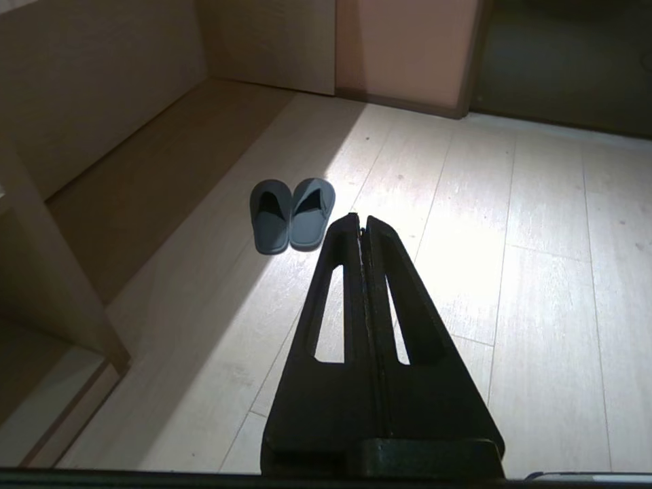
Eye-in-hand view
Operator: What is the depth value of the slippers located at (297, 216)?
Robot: 1128 mm
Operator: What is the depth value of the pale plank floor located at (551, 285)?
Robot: 988 mm
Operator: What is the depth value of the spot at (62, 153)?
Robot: 1184 mm
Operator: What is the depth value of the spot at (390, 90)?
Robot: 1542 mm
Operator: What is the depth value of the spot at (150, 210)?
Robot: 1155 mm
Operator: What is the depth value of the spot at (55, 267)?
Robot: 622 mm
